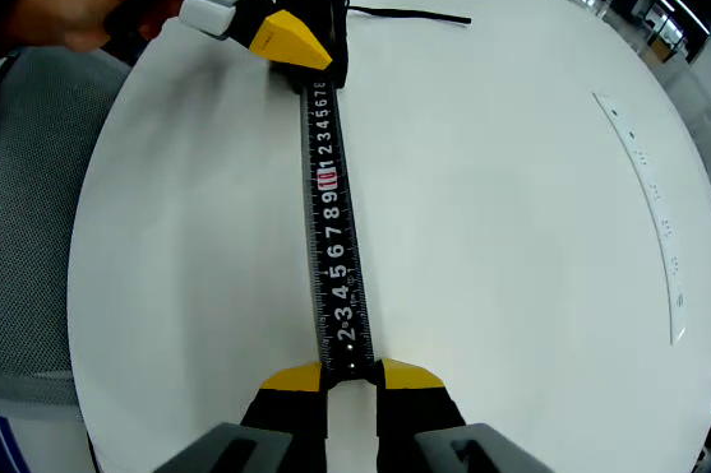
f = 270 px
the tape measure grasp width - 0.02 m
